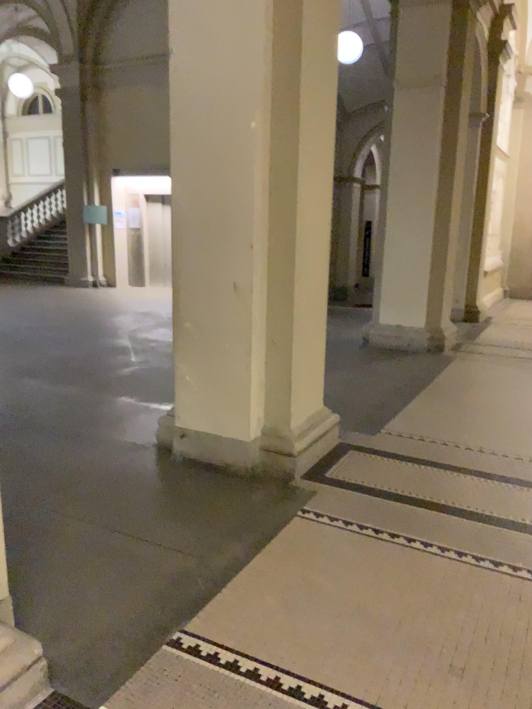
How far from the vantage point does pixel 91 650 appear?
2.10 m

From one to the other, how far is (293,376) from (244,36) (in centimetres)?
198

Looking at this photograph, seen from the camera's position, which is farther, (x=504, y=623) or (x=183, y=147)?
(x=183, y=147)

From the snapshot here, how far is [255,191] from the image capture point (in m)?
3.41

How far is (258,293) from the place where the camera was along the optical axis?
3.55m

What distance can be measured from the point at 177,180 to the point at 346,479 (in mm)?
2048

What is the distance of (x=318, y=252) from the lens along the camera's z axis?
3.67 metres

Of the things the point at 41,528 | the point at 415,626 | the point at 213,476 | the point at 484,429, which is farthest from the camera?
the point at 484,429

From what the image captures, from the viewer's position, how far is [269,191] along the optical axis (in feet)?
11.3

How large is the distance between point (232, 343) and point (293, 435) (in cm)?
73

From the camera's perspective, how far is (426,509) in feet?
10.5

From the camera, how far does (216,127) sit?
130 inches

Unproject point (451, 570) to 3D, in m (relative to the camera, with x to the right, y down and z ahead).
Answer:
(0.82, 0.97, 2.64)

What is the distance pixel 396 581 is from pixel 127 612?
44.2 inches

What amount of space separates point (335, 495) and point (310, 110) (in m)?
2.21

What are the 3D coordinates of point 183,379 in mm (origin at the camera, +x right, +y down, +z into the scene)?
(-539, 173, 3797)

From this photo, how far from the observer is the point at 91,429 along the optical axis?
4.31 m

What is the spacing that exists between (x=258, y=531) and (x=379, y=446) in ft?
4.71

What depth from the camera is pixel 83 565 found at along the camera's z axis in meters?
2.65

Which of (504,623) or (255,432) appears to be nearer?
(504,623)

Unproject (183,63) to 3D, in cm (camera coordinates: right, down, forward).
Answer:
(-47, -162, 334)

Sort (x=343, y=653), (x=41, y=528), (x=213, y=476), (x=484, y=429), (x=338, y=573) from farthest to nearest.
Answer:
(x=484, y=429) > (x=213, y=476) > (x=41, y=528) > (x=338, y=573) > (x=343, y=653)

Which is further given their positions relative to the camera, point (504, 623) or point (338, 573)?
point (338, 573)
